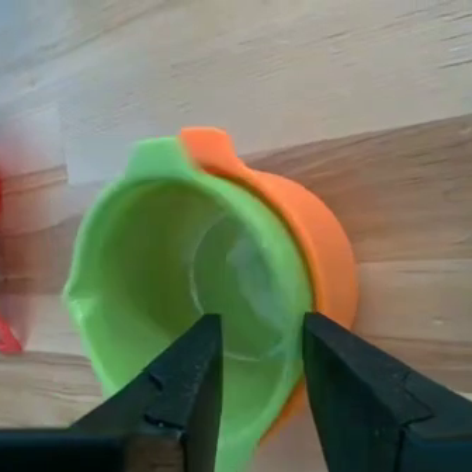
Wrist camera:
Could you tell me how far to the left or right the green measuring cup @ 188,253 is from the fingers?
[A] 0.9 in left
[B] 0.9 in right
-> A
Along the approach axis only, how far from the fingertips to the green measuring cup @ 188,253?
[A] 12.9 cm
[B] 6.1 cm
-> B
